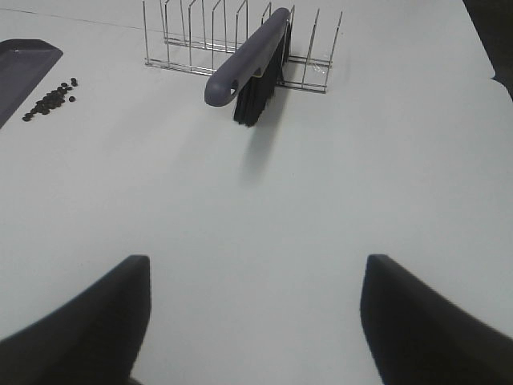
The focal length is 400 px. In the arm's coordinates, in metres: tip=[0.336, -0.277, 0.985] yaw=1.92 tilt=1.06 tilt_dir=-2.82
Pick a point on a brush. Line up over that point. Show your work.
Brush: at (252, 64)
Spot straight below the gripper: below the picture
Offset right in the picture ≈ 0.010 m
Offset up in the picture ≈ 0.339 m
Picture right, in the arm's axes = (cos(yaw), sin(yaw)) = (cos(1.92), sin(1.92)) = (-0.342, 0.940)
Picture up, in the arm's axes = (-sin(yaw), cos(yaw)) = (-0.940, -0.342)
Move = offset right × picture right + offset up × picture up = 0.010 × (-0.342, 0.940) + 0.339 × (-0.940, -0.342) = (-0.322, -0.107) m
Target = tip + move = (0.336, -0.277) + (-0.322, -0.107) = (0.014, -0.384) m
Length of the move = √((-0.322)² + (-0.107)²) = 0.339 m
Lined up before moving (within 0.02 m)? 0.339 ≥ 0.02, so no
